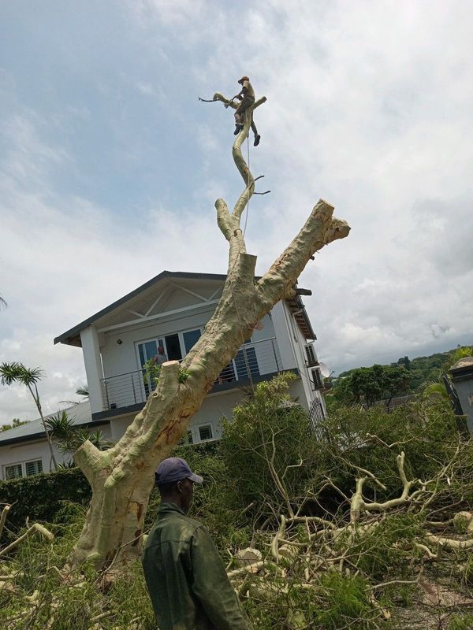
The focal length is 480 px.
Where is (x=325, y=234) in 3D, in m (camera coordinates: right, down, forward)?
(1.44, -1.30, 7.66)

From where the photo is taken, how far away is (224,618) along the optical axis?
2346 mm

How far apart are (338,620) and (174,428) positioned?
3079 millimetres

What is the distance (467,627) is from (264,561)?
64.6 inches

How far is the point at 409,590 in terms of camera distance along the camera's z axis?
3.90 meters

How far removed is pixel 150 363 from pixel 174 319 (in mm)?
7269

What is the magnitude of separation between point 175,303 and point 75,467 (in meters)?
7.11

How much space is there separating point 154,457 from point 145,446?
0.20 metres

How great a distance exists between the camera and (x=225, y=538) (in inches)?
207

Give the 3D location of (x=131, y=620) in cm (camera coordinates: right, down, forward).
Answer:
(-80, 231, 362)

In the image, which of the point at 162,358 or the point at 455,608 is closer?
the point at 455,608

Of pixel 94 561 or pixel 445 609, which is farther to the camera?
pixel 94 561

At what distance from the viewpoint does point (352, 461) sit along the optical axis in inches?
292

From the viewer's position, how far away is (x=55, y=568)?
3.97 m

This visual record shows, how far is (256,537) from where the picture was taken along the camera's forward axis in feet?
16.9

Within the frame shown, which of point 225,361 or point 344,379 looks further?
point 344,379

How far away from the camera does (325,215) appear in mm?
7418

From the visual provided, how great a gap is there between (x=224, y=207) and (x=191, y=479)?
634 cm

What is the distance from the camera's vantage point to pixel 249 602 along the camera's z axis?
365 centimetres

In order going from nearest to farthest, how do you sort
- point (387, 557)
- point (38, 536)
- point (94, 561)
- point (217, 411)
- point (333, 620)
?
point (333, 620)
point (387, 557)
point (94, 561)
point (38, 536)
point (217, 411)

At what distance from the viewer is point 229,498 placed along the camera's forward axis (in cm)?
686

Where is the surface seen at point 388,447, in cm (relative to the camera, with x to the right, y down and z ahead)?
(226, 198, 710)

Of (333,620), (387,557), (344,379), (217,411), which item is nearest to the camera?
(333,620)
